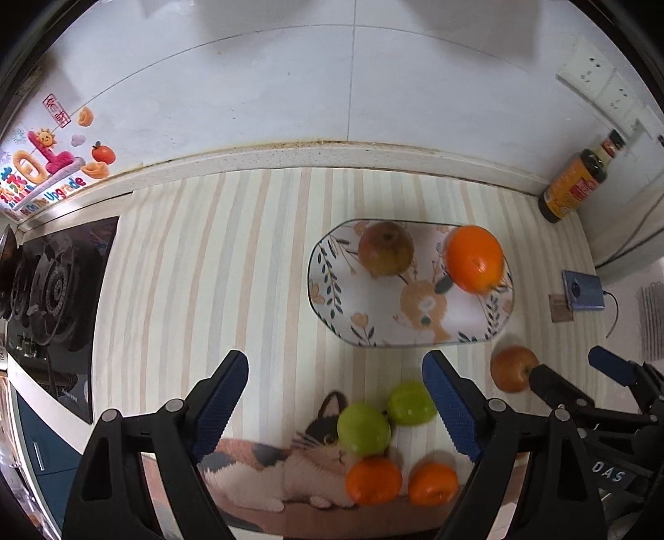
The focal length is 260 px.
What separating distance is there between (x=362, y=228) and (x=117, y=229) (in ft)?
1.47

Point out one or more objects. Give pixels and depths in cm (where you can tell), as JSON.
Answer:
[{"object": "blue phone", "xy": [582, 290]}, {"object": "brownish apple", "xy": [386, 248], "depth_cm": 26.5}, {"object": "gas hob", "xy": [50, 291]}, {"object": "oval deer-print plate", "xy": [340, 291], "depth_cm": 30.6}, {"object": "big orange", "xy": [474, 258], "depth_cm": 25.1}, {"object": "red apple", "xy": [513, 369], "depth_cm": 23.5}]

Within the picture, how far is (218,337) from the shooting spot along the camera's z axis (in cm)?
29.6

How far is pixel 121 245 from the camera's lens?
335mm

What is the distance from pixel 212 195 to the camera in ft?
1.18

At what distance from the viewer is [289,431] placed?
263 millimetres

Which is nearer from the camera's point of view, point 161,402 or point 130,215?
point 161,402

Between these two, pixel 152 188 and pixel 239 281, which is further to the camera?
pixel 152 188

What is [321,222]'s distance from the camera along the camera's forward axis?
1.130 ft

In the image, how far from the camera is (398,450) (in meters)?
0.26

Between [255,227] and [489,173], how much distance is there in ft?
1.30

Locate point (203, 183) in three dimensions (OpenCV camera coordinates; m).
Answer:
(-0.222, -0.168, 0.368)

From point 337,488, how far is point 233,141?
0.50m

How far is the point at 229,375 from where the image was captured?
3.57 inches

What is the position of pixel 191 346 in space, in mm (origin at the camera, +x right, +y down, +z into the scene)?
(-189, 85, 291)

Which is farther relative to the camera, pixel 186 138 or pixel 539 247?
pixel 539 247

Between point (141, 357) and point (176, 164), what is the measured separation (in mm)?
316

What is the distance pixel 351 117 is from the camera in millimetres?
292
